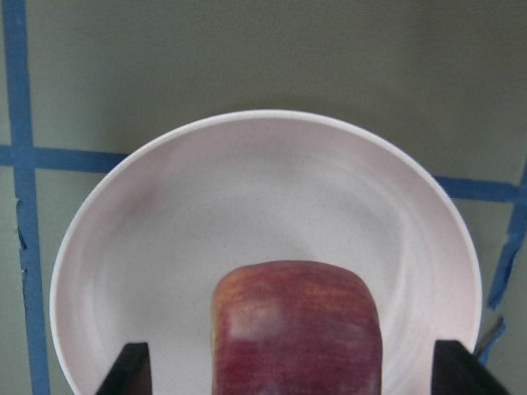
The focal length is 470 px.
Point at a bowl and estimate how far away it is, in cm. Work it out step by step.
Location: (233, 190)
Endpoints: (50, 295), (481, 295)
Apparent size = 481 - 50 = 431 px
Real size ~ 19.1 cm
Depth = focal length * real size / apparent size = 470 * 19.1 / 431 = 20.8 cm
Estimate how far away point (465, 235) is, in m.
0.199
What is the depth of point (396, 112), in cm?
21.0
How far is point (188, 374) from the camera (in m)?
0.247
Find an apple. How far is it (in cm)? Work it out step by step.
Location: (298, 337)
Endpoints: (213, 352), (381, 352)
Apparent size = 381 - 213 = 168 px
Real size ~ 6.2 cm
Depth = focal length * real size / apparent size = 470 * 6.2 / 168 = 17.3 cm
